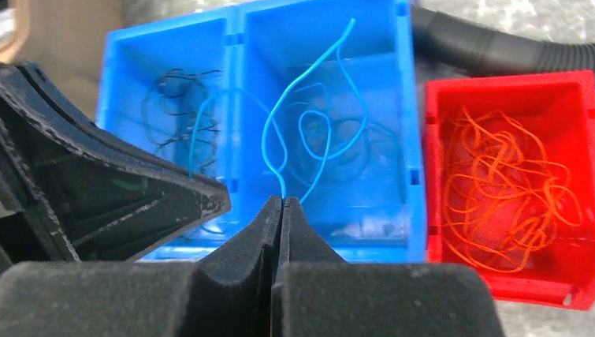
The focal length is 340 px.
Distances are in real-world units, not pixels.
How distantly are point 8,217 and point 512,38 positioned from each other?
38.4 centimetres

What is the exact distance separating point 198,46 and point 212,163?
0.135m

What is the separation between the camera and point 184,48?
1.197 feet

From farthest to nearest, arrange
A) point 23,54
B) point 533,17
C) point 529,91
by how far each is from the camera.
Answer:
point 533,17
point 23,54
point 529,91

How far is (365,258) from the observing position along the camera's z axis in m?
0.297

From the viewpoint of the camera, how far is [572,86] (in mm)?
259

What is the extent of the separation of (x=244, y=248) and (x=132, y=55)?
358mm

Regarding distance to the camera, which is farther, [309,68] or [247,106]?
[309,68]

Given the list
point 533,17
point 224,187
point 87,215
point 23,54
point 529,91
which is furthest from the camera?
point 533,17

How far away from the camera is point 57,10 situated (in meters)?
0.354

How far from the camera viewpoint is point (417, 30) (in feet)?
1.090

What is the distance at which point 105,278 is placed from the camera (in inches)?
1.29

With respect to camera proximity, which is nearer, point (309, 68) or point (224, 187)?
point (224, 187)

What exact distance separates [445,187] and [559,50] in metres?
0.153

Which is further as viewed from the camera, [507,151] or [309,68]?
[309,68]

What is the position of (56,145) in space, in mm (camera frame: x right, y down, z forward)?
(-101, -10, 141)

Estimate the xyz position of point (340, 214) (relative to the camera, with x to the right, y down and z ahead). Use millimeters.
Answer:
(46, 48, 363)

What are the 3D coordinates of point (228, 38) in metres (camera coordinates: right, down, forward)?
(-0.064, -0.120, 0.312)

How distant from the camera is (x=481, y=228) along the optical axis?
12.63 inches

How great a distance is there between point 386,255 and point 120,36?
0.341 meters

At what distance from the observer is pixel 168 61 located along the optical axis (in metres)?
0.389

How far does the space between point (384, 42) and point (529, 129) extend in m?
0.162

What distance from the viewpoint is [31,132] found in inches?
5.32
